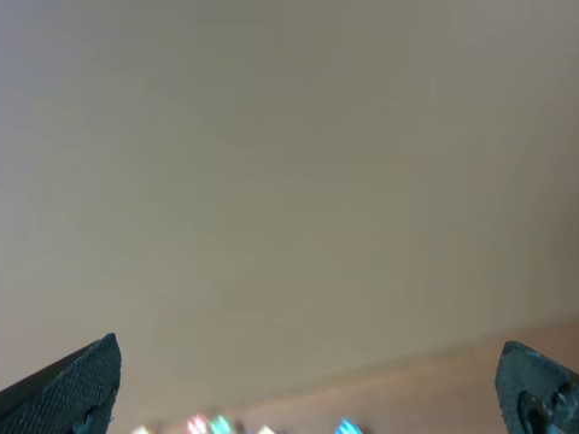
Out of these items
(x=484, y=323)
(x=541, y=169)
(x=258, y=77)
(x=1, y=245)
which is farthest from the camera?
(x=484, y=323)

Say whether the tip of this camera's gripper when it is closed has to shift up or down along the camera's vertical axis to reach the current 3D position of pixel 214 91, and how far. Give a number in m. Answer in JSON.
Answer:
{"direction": "up", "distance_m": 0.157}

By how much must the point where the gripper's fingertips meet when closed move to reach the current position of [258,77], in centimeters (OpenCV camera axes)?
(-3.3, -16.7, 28.0)

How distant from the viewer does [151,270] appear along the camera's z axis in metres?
0.524

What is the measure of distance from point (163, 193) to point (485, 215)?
1.247 feet

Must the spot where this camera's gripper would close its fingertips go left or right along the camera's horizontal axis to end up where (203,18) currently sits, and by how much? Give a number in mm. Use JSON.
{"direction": "left", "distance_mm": 80}

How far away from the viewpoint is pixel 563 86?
36.8 cm

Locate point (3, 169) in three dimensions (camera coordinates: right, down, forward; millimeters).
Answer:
(-314, -52, 442)

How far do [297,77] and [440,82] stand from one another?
0.456ft

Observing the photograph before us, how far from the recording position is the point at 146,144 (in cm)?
41.9

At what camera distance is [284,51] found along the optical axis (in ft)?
1.179

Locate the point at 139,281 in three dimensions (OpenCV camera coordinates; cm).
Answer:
(-20.1, 8.7, 53.7)

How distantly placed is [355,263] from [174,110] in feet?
0.933

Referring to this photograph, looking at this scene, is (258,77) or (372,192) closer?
(258,77)

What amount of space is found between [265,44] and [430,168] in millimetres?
216

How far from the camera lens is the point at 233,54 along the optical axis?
0.363 meters

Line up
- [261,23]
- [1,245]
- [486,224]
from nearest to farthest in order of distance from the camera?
1. [261,23]
2. [486,224]
3. [1,245]

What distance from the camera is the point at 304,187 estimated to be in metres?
0.444

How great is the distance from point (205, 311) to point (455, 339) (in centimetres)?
38.1

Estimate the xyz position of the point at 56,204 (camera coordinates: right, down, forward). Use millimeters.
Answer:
(-271, -15, 467)

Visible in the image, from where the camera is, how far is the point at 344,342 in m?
0.603

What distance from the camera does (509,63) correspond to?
35.7 centimetres

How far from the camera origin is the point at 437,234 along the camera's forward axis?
47.7cm

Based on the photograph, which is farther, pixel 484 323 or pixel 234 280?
pixel 484 323

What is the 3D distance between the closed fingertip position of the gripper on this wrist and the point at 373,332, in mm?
525

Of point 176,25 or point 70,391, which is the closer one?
point 70,391

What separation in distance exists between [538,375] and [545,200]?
0.449m
